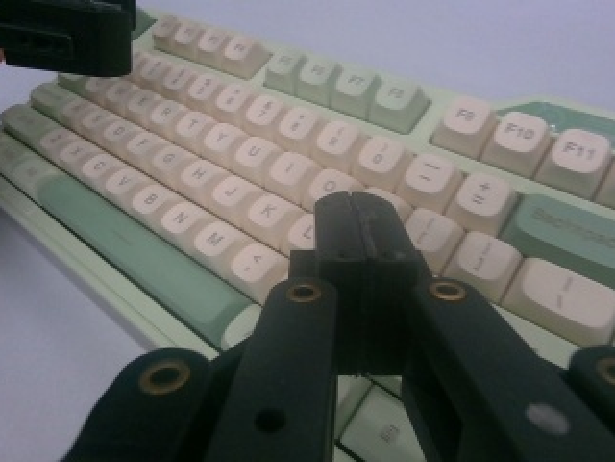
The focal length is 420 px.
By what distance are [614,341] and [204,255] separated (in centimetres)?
12.3

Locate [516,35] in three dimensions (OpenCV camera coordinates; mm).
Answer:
(114, -107, 223)

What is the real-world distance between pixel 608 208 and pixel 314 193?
0.303ft

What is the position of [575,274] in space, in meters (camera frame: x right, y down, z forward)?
(0.074, 0.012, 0.112)

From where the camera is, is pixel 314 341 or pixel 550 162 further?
pixel 550 162

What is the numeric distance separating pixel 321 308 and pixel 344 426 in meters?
0.05

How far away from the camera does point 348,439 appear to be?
105 millimetres

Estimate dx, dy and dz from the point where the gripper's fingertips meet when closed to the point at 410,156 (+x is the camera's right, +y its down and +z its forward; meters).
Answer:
(0.024, -0.032, 0.034)

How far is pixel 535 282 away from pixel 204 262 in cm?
10.4

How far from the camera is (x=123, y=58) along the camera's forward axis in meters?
0.16

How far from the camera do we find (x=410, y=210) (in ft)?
0.46

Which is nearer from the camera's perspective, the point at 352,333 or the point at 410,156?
the point at 352,333

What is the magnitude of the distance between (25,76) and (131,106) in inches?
6.38

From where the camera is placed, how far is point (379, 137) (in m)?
0.15

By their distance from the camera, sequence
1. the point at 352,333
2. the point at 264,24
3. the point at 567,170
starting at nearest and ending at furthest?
1. the point at 352,333
2. the point at 567,170
3. the point at 264,24

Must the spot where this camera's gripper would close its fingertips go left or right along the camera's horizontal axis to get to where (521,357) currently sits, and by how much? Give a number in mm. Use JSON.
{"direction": "right", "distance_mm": 18}

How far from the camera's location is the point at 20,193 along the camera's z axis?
19.4 cm

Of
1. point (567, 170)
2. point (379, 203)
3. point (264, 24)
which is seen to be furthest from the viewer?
point (264, 24)

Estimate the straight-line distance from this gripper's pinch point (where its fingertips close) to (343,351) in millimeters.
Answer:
34

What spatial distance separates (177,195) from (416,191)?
9.3 centimetres

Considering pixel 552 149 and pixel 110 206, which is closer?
pixel 552 149

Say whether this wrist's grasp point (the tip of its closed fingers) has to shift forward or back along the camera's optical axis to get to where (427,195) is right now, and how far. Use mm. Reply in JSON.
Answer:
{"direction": "forward", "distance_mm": 23}

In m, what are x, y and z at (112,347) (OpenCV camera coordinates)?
(-0.076, 0.046, 0.166)

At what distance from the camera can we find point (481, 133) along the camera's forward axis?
5.53 inches

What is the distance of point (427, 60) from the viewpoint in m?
0.23

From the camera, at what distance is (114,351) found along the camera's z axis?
0.17 metres

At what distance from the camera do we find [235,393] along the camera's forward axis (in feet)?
0.17
